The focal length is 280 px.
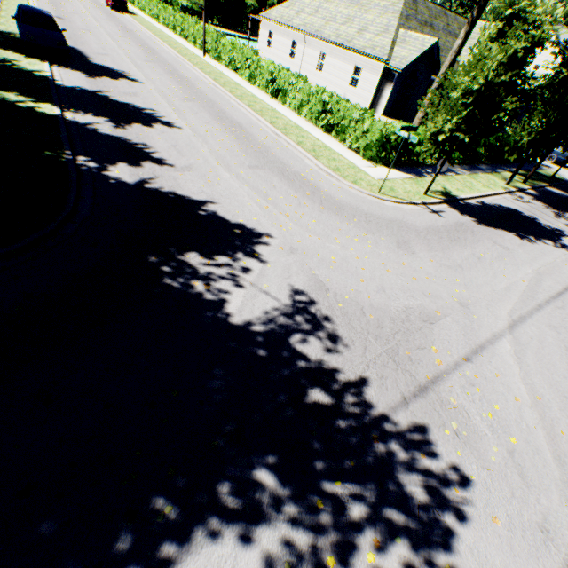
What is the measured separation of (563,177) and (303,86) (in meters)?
21.6

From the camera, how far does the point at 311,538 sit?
344 centimetres

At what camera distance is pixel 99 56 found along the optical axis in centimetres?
1756

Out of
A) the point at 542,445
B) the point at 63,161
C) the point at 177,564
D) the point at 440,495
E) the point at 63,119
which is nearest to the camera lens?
the point at 177,564

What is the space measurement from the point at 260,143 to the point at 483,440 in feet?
42.2

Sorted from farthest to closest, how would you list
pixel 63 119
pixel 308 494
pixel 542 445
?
pixel 63 119 > pixel 542 445 > pixel 308 494

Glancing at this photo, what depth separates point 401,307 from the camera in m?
6.86

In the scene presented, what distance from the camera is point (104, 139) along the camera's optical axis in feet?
32.1

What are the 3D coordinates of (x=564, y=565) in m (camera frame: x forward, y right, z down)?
(3.81, 3.76, 3.78)

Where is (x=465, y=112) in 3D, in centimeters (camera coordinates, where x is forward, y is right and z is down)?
(937, 599, -566)

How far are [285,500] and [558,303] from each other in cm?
986

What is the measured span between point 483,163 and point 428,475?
2154 cm

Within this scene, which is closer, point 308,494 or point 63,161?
point 308,494

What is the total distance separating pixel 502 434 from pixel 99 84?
19792 millimetres

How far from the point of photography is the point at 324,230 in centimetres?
862

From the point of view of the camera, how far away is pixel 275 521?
11.4ft

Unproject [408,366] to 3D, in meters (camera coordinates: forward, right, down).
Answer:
(5.63, 2.47, 1.65)

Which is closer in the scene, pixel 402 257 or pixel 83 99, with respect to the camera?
pixel 402 257

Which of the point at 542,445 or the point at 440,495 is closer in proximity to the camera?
the point at 440,495

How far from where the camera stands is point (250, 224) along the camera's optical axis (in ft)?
26.2

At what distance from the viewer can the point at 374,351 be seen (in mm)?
5723

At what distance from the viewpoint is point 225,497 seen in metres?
3.54

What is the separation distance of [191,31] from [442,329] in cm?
3536
